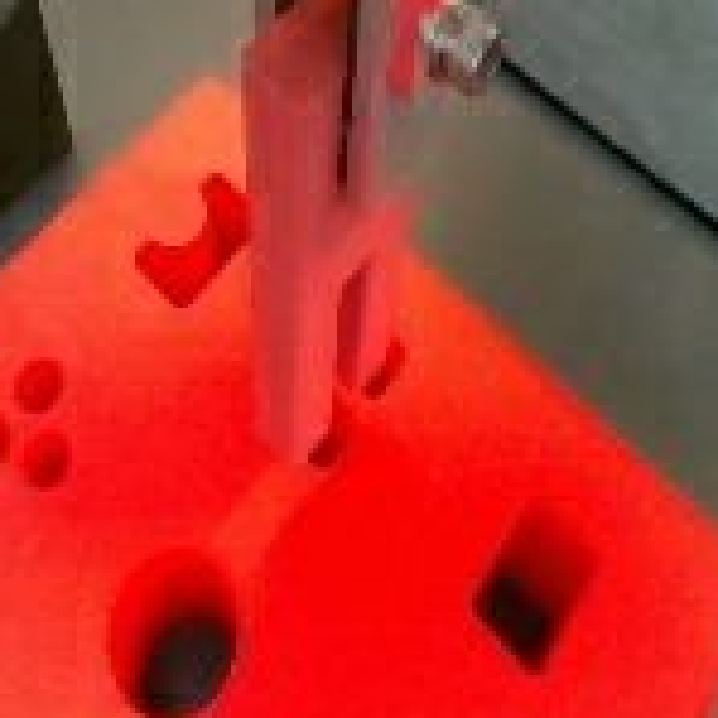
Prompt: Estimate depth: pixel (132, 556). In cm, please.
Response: By my estimate, pixel (132, 556) is 21 centimetres from the camera.

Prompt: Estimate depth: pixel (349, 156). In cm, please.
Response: By my estimate, pixel (349, 156) is 13 centimetres from the camera.

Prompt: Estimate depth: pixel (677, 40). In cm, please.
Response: By my estimate, pixel (677, 40) is 34 centimetres from the camera.

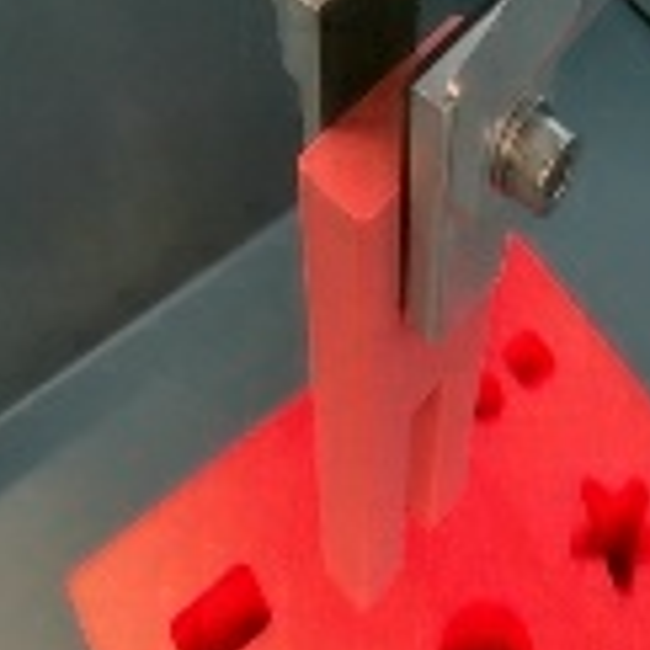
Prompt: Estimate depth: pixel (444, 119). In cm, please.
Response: By my estimate, pixel (444, 119) is 12 centimetres from the camera.

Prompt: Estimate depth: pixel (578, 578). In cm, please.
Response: By my estimate, pixel (578, 578) is 31 centimetres from the camera.

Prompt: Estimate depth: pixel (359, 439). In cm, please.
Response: By my estimate, pixel (359, 439) is 16 centimetres from the camera.

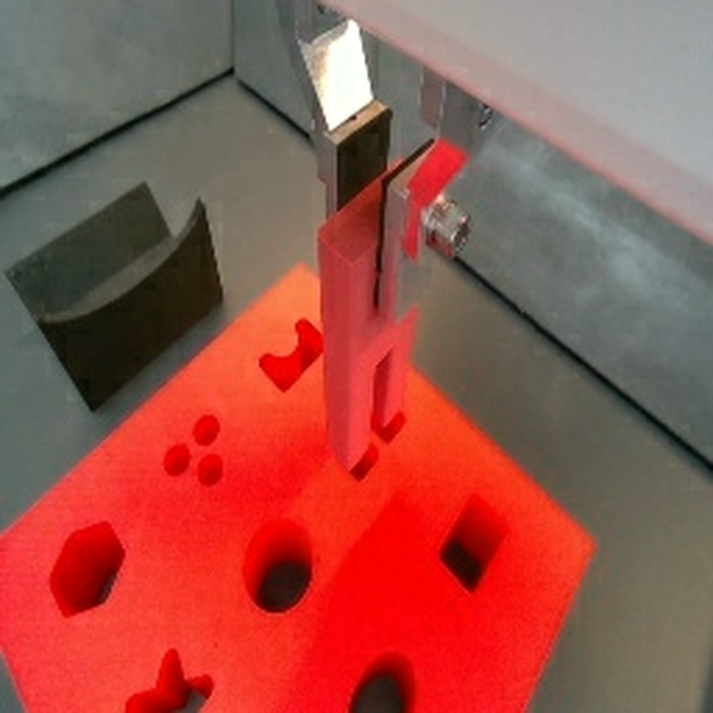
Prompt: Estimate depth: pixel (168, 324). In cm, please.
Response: By my estimate, pixel (168, 324) is 33 centimetres from the camera.

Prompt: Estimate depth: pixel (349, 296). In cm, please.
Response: By my estimate, pixel (349, 296) is 13 centimetres from the camera.

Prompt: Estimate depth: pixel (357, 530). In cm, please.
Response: By my estimate, pixel (357, 530) is 23 centimetres from the camera.

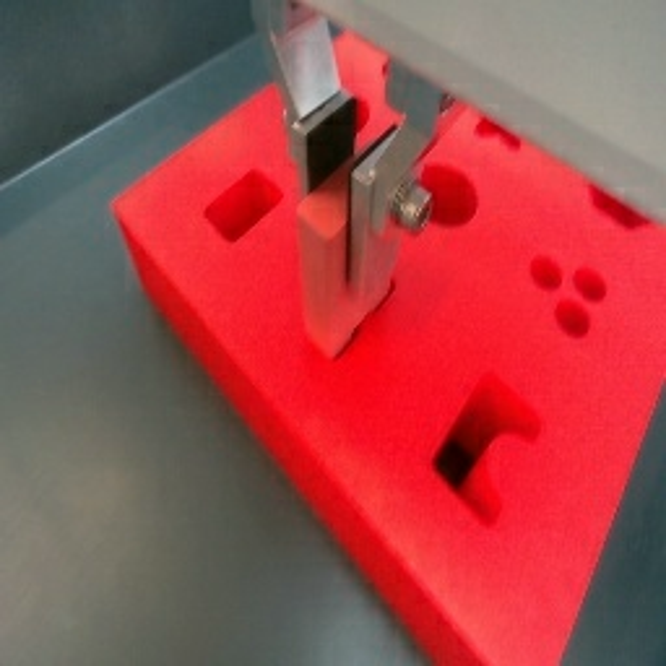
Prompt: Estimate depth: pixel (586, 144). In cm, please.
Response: By my estimate, pixel (586, 144) is 6 centimetres from the camera.

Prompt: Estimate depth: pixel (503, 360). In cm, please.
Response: By my estimate, pixel (503, 360) is 17 centimetres from the camera.

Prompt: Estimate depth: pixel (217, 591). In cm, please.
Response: By my estimate, pixel (217, 591) is 17 centimetres from the camera.

